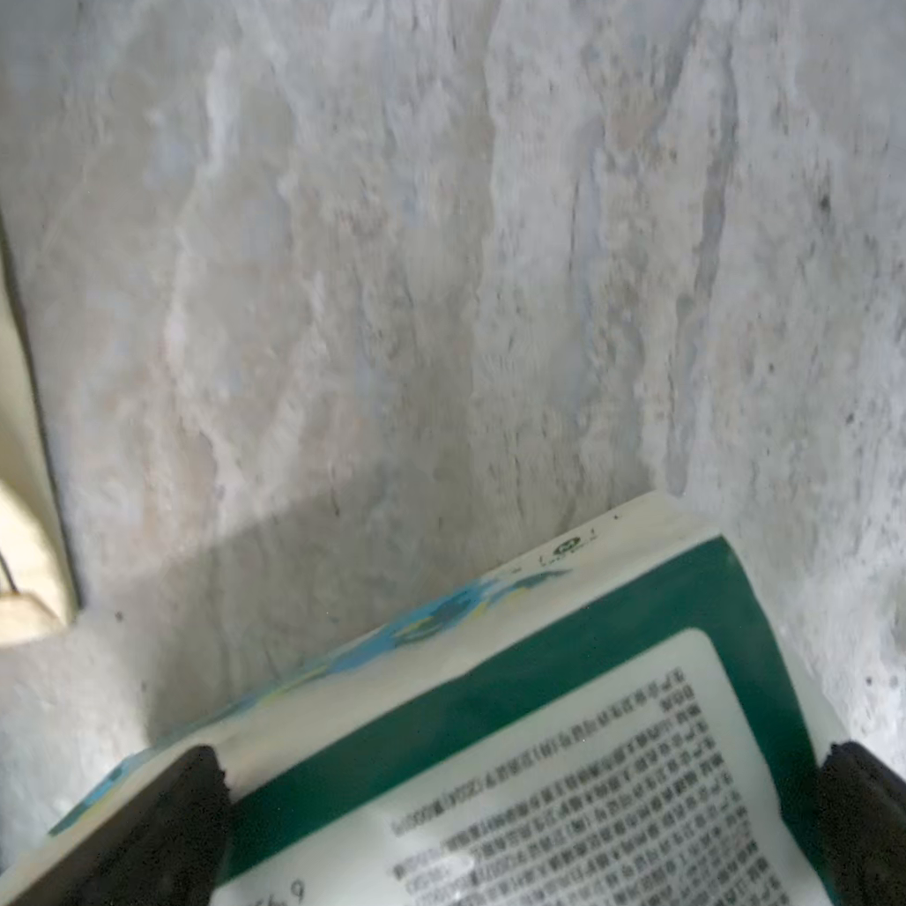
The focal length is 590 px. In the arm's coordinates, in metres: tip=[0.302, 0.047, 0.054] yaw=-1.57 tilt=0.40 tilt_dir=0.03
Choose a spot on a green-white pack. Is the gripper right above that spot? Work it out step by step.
Green-white pack: pixel (518, 740)
Spot straight below the gripper: (515, 779)
Offset right in the image ≈ 0.000 m
Offset up in the image ≈ 0.012 m
Image right, in the arm's axes = (cos(yaw), sin(yaw)) = (cos(-1.57), sin(-1.57)) = (0.001, -1.000)
Image up, in the arm's axes = (-sin(yaw), cos(yaw)) = (1.000, 0.001)
Move = offset right × image right + offset up × image up = 0.000 × (0.001, -1.000) + 0.012 × (1.000, 0.001) = (0.012, 0.000) m
New position = tip + move = (0.302, 0.047) + (0.012, 0.000) = (0.314, 0.047) m
Distance to move = √(0.012² + 0.000²) = 0.012 m
Lined up (within 0.02 m)? 0.012 < 0.02, so yes
